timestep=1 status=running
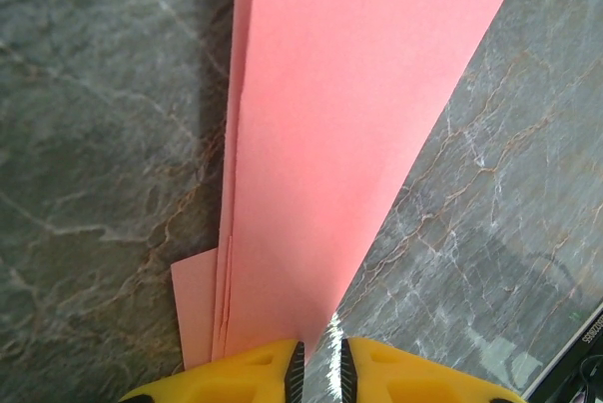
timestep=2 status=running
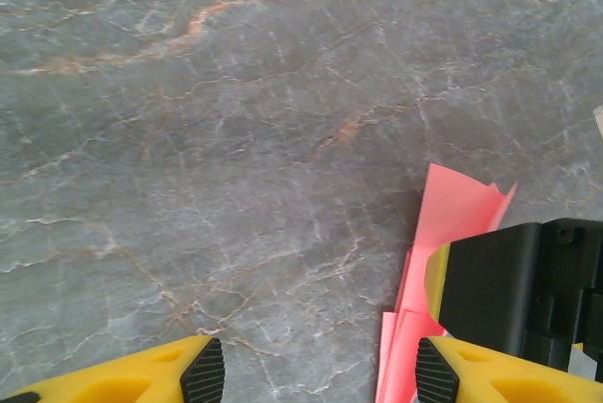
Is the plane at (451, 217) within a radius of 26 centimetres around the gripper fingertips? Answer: Yes.
